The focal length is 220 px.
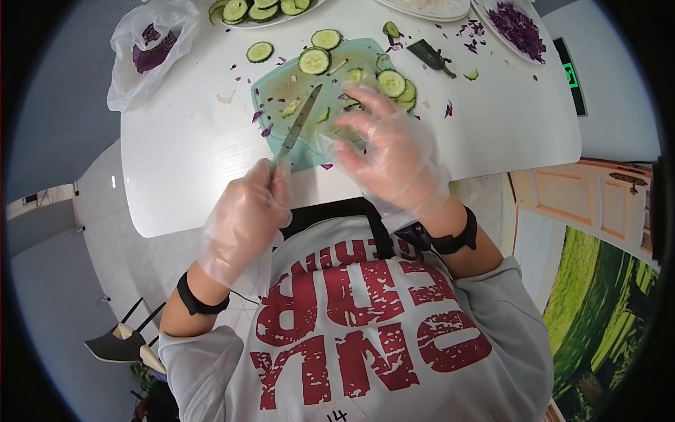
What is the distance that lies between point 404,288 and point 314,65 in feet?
0.925

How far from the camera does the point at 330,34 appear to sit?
217mm

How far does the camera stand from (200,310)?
0.204 m

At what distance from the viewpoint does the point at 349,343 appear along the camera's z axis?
171mm

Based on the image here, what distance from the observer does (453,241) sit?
8.80 inches

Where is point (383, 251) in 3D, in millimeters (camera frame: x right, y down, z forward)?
(68, 58, 300)

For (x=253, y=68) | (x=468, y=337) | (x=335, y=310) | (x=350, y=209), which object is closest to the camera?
(x=468, y=337)

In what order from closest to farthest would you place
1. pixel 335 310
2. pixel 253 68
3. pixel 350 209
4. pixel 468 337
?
pixel 468 337, pixel 335 310, pixel 253 68, pixel 350 209

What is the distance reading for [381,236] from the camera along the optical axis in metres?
0.317

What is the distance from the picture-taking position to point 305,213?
0.397 metres

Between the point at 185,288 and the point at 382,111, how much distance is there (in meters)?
0.307

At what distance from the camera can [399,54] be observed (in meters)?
0.225

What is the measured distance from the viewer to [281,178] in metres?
0.222

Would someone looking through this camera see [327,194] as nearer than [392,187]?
No

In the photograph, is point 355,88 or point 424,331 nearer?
point 424,331

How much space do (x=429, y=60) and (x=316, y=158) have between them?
0.660ft

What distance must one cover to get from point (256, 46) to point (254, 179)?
204 mm

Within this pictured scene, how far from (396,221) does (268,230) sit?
0.131 metres

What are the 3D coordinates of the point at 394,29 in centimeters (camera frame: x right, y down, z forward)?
(7.8, -24.5, 20.7)

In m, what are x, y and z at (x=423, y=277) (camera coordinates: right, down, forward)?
(0.095, 0.072, 0.214)

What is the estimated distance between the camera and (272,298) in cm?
25.2

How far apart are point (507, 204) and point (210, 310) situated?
4.444ft

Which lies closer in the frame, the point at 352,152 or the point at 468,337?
the point at 468,337
